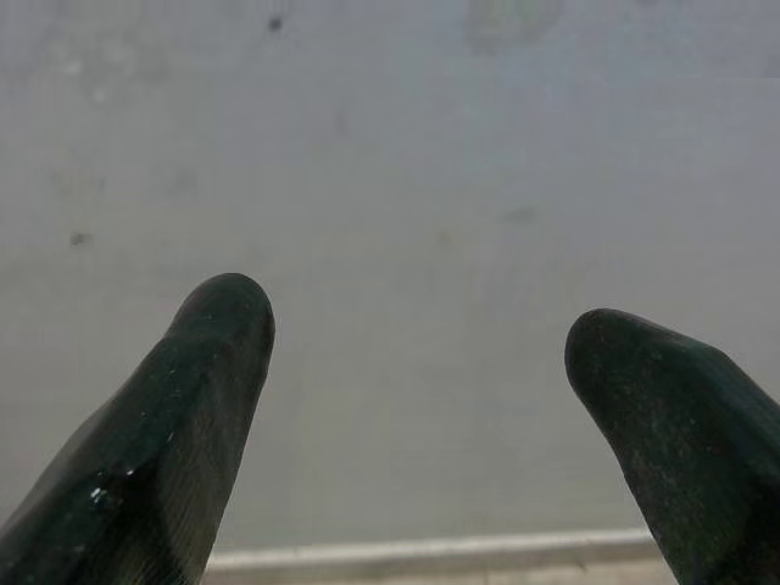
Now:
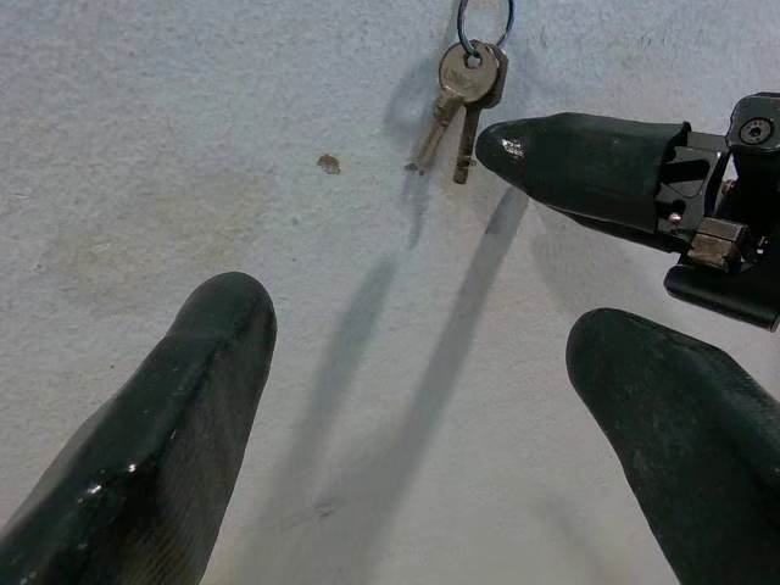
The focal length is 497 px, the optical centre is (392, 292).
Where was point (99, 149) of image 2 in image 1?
out of view
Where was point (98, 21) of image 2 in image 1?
out of view
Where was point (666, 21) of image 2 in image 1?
out of view
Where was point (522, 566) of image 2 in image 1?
hidden
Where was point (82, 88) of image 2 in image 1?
out of view
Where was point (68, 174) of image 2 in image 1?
out of view
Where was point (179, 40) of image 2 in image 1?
out of view
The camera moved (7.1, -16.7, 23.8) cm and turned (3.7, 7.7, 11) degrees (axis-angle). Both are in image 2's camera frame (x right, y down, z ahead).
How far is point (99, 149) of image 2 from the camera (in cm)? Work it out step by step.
Same point in image 1: out of view, so can't triangulate
Estimated depth ≈ 14.1 cm
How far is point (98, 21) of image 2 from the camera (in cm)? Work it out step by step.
Same point in image 1: out of view, so can't triangulate
Estimated depth ≈ 12.8 cm
